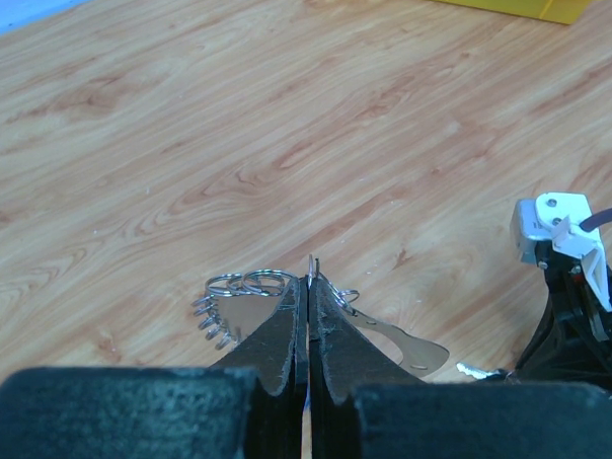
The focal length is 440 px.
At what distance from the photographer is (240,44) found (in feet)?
1.783

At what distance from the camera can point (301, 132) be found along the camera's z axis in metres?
0.489

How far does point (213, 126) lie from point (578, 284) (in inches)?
14.96

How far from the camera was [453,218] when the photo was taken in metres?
0.450

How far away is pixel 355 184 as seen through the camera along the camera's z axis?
1.520 ft

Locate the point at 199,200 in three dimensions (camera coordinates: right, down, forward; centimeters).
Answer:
(-10.9, -3.0, 45.0)

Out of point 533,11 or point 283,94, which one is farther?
point 533,11

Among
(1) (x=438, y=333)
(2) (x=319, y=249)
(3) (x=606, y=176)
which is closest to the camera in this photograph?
(1) (x=438, y=333)

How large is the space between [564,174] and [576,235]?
0.878 feet

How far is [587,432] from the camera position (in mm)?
31

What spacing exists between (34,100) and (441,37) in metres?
0.494

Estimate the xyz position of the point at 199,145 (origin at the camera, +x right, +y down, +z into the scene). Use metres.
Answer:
(-0.116, -0.091, 0.478)

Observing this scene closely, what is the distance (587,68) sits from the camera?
21.49 inches

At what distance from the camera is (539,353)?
0.343 m

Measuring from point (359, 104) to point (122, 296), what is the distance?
0.327 m

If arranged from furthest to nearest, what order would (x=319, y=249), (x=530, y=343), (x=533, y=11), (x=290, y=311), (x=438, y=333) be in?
(x=533, y=11) > (x=319, y=249) > (x=438, y=333) > (x=530, y=343) > (x=290, y=311)

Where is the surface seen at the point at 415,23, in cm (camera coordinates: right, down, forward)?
(14.3, -26.7, 56.8)

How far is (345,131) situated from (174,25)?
26.1cm

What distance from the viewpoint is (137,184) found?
0.455m

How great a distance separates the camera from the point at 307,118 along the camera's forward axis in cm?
49.8

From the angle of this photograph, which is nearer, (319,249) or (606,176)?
(319,249)

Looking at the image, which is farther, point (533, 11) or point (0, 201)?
point (533, 11)

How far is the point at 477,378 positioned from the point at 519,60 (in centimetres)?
40.0
